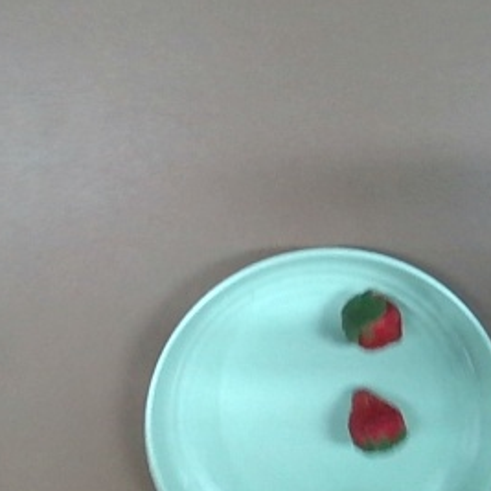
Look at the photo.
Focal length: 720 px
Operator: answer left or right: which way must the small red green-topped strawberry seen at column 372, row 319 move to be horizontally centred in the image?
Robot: Left.
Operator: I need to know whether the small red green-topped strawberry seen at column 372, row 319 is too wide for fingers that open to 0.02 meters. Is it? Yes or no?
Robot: Yes.
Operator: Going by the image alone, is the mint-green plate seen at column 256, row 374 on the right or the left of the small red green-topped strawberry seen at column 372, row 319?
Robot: Left.
